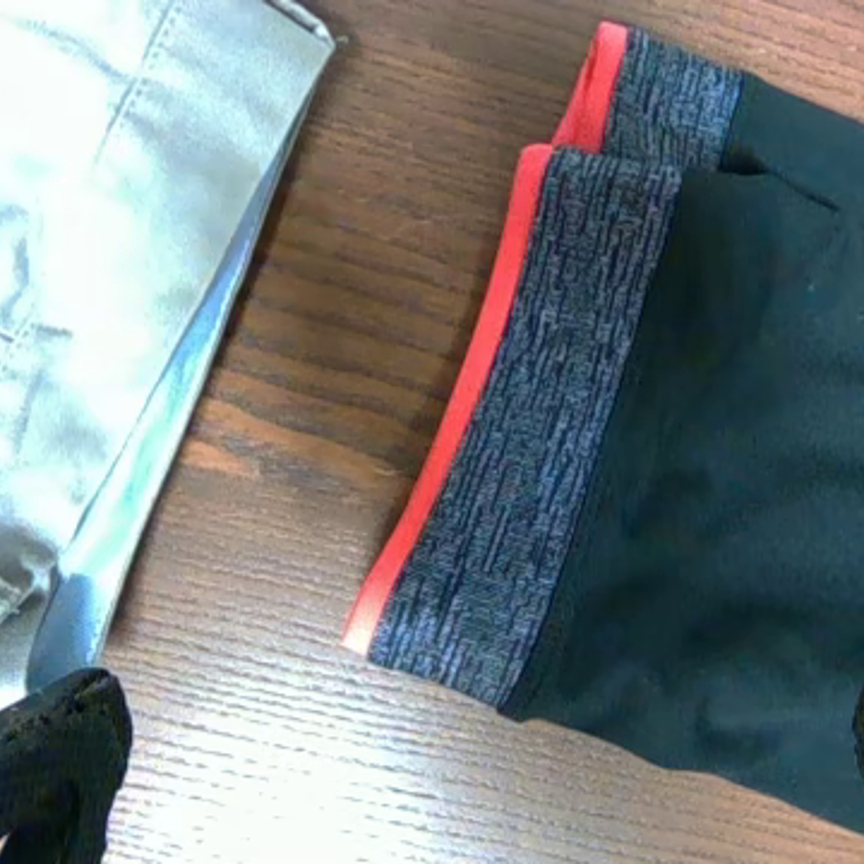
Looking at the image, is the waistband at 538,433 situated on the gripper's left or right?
Right, as far as I can tell.
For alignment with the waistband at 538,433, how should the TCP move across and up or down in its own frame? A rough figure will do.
It's 1 cm to the right and 3 cm down in the gripper's frame.
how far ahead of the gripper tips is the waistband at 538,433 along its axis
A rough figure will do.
Still 14 cm.
